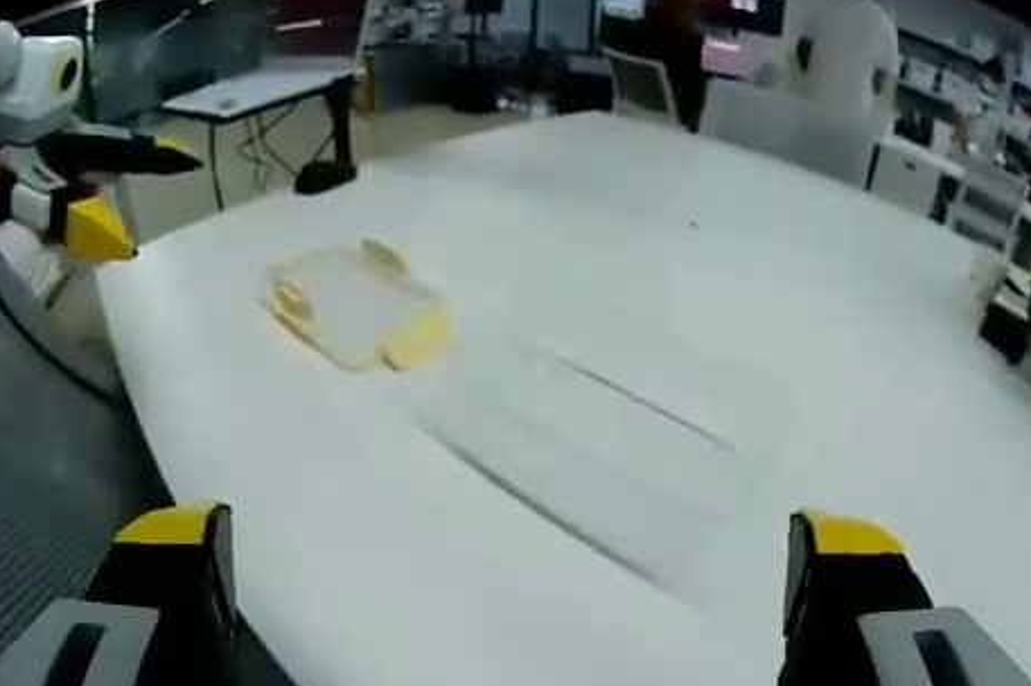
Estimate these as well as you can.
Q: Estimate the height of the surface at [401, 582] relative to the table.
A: 0.000 metres
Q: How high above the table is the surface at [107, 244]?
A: 0.131 metres
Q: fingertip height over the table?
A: 0.102 metres
